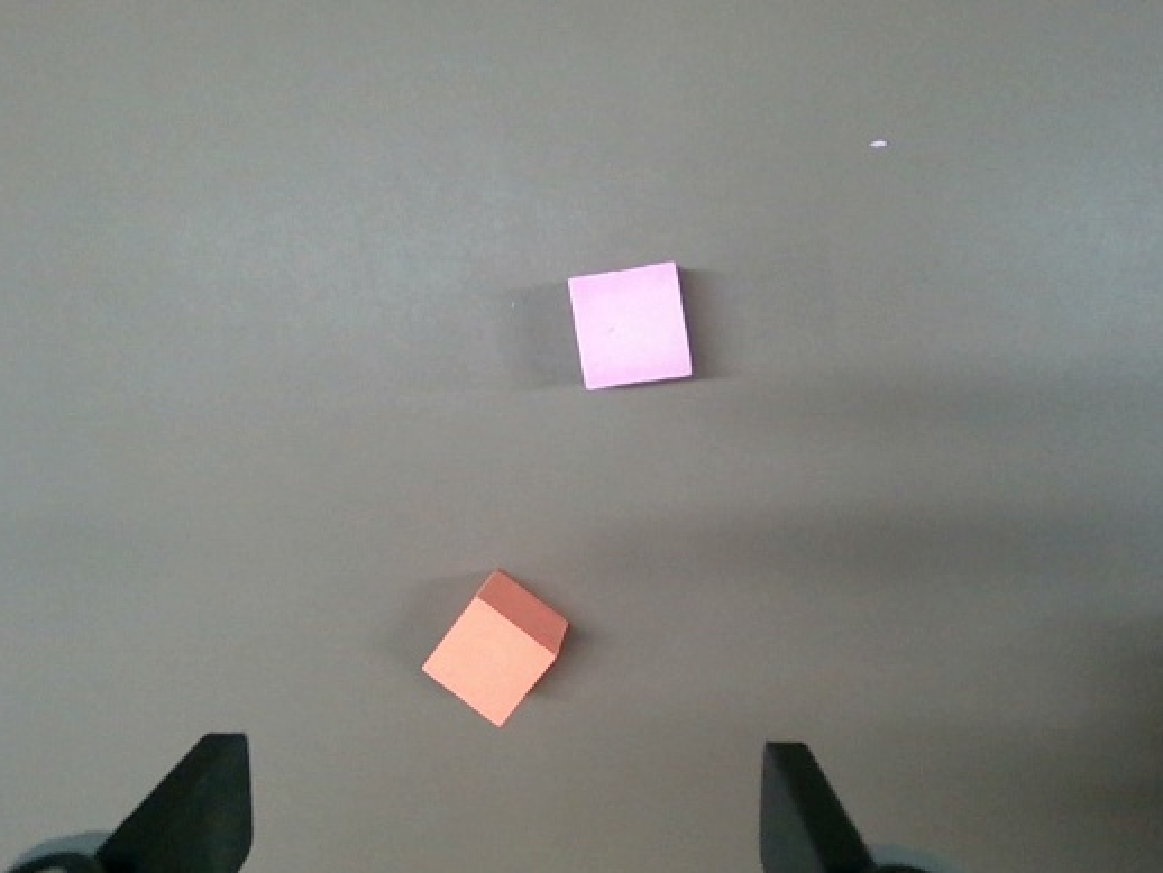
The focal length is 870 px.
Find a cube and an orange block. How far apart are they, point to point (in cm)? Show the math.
Cube: pixel (632, 335), depth: about 48.2 cm
Orange block: pixel (492, 656), depth: about 51.9 cm
Offset in the image plane: about 20.2 cm
Depth offset = 51.9 - 48.2 = 3.7 cm
Straight-line distance = sqrt(offset in the image plane^2 + depth offset^2) = sqrt(20.2^2 + 3.7^2) = 20.5 cm
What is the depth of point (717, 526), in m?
0.55
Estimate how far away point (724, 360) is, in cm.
53.5
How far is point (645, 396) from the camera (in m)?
0.54
